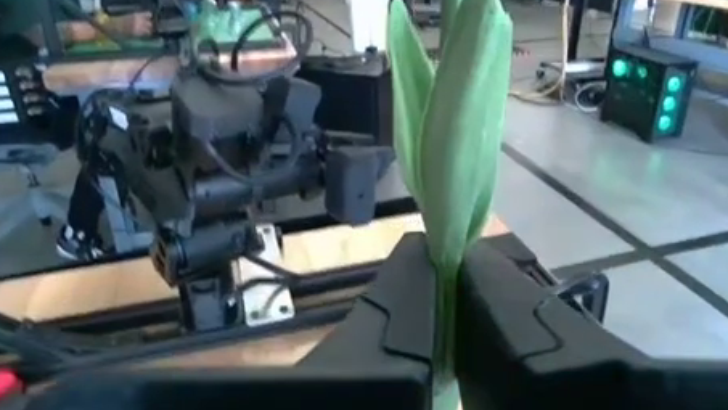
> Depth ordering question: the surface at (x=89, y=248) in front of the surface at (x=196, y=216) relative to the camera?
no
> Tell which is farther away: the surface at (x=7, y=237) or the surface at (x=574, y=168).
surface at (x=574, y=168)
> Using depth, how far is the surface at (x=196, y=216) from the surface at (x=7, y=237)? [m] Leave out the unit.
2.39
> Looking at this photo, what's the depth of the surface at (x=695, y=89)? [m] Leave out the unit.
3.05
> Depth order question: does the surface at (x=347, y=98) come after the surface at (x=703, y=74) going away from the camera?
no
